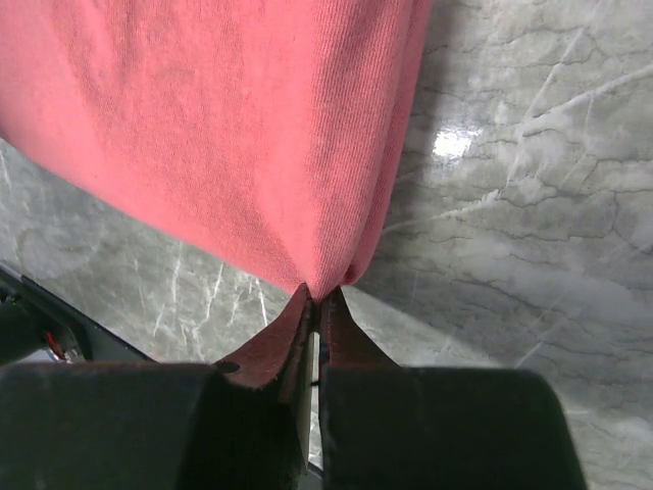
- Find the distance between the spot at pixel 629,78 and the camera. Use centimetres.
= 8.5
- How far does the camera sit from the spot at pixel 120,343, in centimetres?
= 34.2
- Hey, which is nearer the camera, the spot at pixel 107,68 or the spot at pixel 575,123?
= spot at pixel 575,123
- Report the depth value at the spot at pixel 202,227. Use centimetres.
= 17.6
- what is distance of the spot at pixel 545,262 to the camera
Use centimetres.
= 11.1
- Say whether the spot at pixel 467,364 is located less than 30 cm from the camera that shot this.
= Yes
